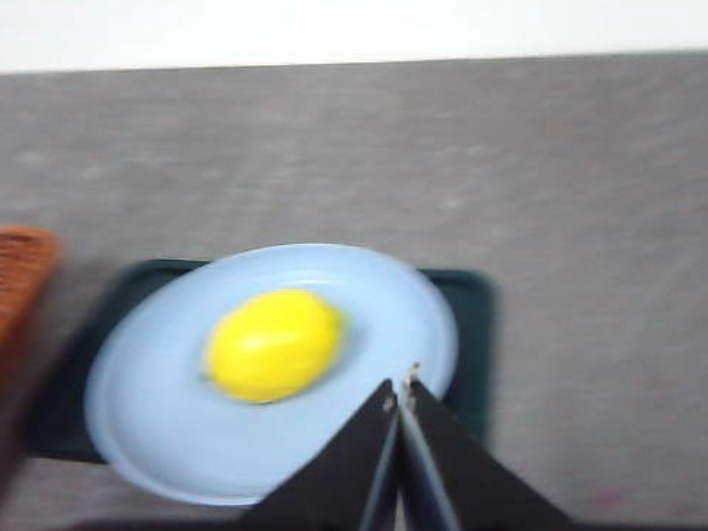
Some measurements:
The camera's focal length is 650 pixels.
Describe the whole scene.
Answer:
A yellow lemon rests on a light blue plate, which sits on a dark tray on a gray surface. Part of an orange-brown object shows at the left edge, and there is a white area along the top. The dark fingers of a gripper come in from the bottom, and the picture is a bit blurry.
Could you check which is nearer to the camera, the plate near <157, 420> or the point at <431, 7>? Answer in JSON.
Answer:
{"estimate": "plate near <157, 420>"}
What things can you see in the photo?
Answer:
I can see a yellow lemon, a light blue plate, a dark tray, part of an orange-brown object, a gray surface and the dark gripper.
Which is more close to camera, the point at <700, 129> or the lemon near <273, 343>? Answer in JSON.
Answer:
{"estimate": "lemon near <273, 343>"}
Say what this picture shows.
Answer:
It shows a lemon on a light blue plate that sits on a dark tray, with a gripper reaching in from the bottom.
